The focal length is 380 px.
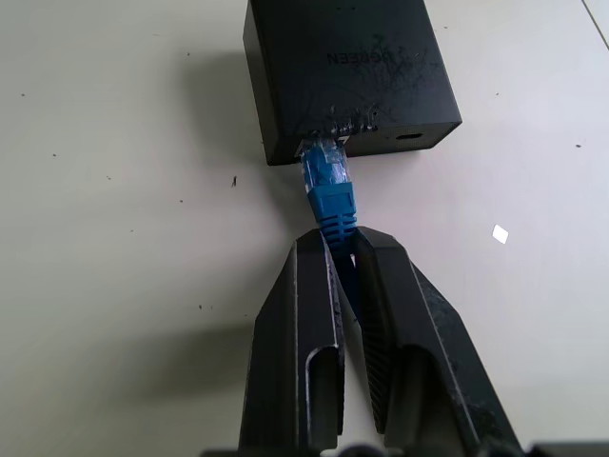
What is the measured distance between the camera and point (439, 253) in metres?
0.11

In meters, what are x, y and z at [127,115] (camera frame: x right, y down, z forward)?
(-0.048, -0.032, 0.106)

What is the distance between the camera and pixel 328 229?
90 mm

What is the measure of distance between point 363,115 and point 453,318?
5.5 cm

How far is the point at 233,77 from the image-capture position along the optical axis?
11.5 cm

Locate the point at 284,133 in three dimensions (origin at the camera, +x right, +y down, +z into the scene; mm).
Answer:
(-4, -23, 92)

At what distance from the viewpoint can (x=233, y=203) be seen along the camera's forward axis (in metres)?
0.10

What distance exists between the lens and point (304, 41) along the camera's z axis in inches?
3.81

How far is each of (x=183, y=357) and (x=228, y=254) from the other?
2.7 centimetres

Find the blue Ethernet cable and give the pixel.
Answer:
(331, 189)

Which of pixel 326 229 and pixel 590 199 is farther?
pixel 590 199

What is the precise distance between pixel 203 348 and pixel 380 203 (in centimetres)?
6.3

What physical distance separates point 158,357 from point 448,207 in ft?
0.30

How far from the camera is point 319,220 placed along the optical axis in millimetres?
91

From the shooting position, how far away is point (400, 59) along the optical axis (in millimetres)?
103

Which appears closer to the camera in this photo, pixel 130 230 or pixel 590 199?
pixel 130 230

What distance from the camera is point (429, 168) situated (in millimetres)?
119
